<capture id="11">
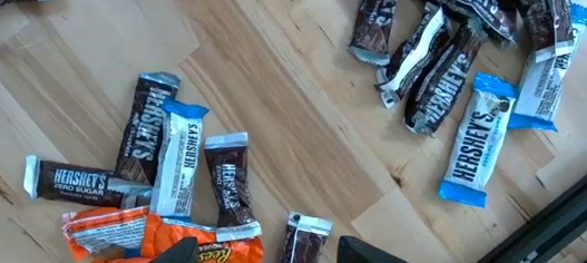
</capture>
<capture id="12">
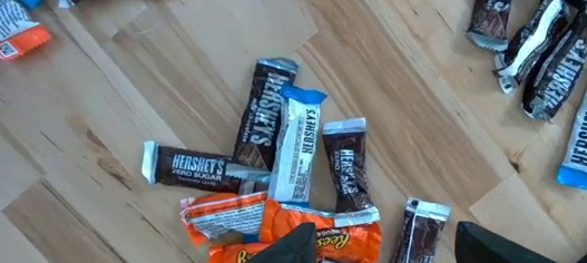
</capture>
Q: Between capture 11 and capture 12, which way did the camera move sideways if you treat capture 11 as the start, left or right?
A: left
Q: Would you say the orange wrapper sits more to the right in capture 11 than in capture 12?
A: no
